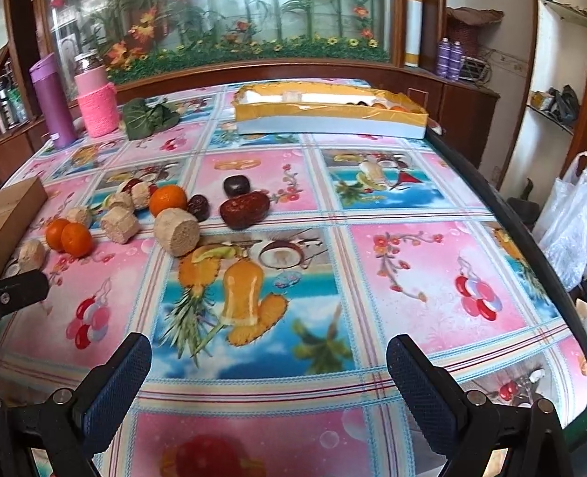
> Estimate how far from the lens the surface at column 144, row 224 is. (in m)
roughly 0.247 meters
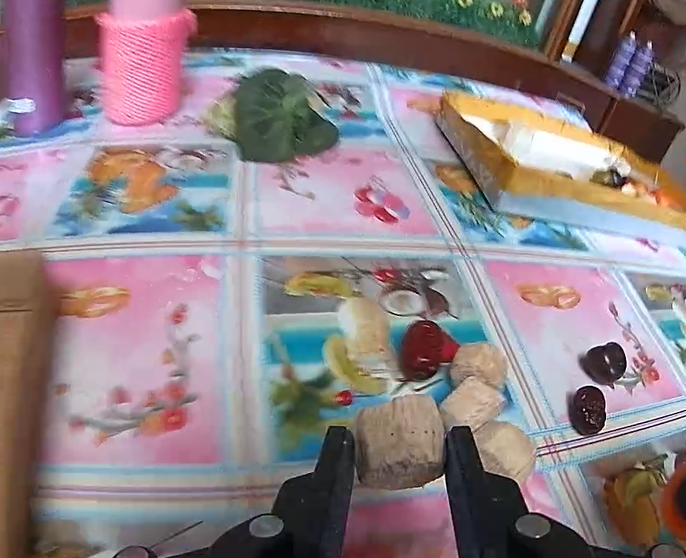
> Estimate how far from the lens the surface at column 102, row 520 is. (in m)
roughly 0.140 meters
